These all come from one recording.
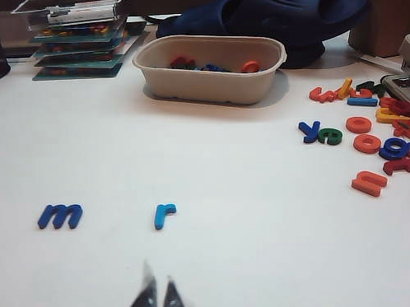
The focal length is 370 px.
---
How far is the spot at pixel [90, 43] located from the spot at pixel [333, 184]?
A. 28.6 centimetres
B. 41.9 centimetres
B.

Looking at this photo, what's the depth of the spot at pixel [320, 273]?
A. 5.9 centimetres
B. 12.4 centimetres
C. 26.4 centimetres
C.

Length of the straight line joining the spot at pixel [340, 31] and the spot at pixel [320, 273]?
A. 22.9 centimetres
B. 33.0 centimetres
B.

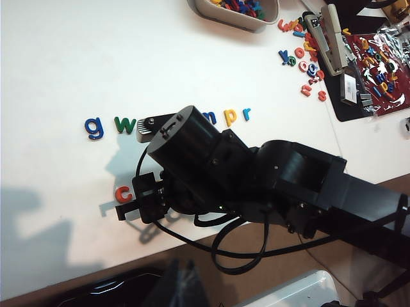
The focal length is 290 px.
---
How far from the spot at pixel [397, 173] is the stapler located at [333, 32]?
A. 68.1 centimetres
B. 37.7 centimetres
B.

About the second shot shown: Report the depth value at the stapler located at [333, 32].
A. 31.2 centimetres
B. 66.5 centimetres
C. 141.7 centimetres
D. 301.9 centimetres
B.

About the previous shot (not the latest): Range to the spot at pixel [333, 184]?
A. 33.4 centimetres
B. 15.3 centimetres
A.

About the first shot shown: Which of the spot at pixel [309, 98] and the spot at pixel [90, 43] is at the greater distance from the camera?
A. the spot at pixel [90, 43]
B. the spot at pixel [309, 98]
A.

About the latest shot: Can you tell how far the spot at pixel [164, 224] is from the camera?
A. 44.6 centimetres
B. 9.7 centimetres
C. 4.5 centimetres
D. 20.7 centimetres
A.

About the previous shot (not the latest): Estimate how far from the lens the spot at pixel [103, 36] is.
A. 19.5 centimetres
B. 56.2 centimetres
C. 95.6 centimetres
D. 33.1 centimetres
B.

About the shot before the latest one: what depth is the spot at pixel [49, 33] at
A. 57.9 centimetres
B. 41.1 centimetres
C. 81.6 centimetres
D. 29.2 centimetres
A.

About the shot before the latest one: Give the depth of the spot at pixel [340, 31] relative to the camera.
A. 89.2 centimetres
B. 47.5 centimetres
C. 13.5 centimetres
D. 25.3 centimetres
B.

